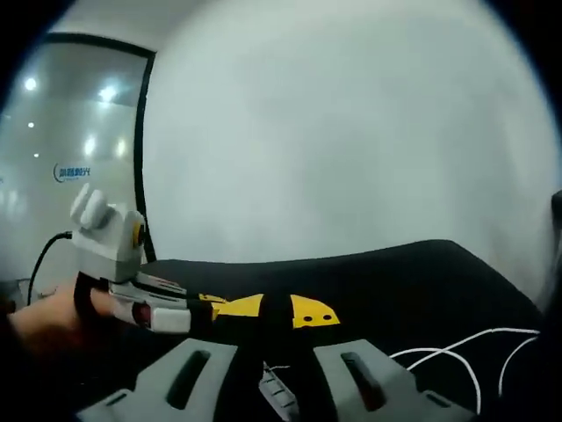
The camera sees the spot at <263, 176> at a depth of 0.513 m.
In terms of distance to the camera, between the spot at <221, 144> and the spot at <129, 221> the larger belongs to the spot at <221, 144>.
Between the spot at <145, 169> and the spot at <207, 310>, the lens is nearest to the spot at <207, 310>.
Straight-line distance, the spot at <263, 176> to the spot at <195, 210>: 0.328 m.
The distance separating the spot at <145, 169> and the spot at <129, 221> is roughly 0.999 m.
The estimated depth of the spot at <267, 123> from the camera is 0.487 m.
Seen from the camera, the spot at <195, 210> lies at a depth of 0.657 m.
